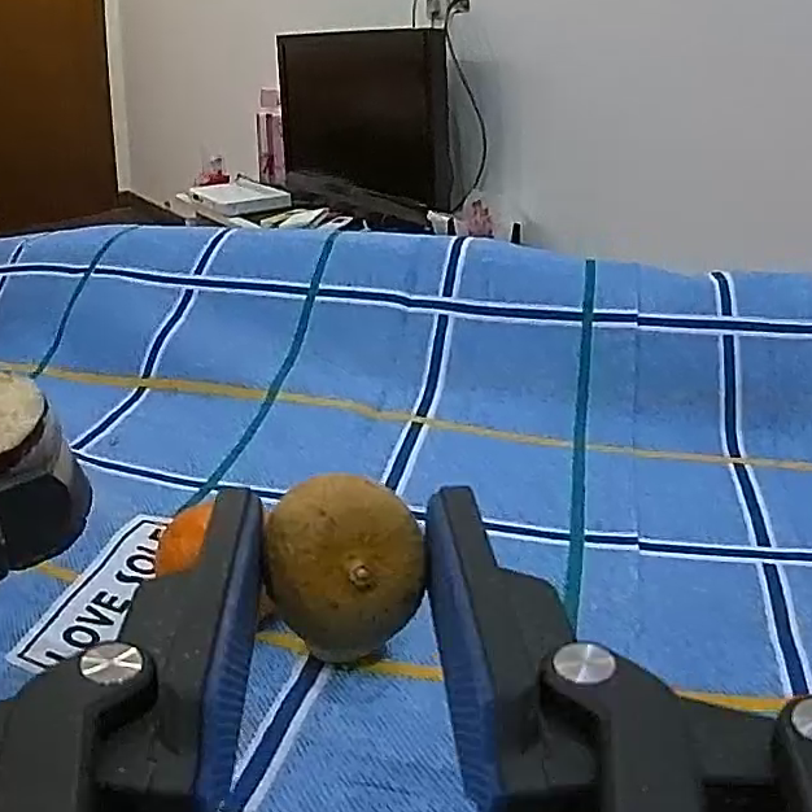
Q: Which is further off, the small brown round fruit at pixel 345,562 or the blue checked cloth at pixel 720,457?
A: blue checked cloth
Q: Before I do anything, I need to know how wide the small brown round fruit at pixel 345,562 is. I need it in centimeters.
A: 2.4
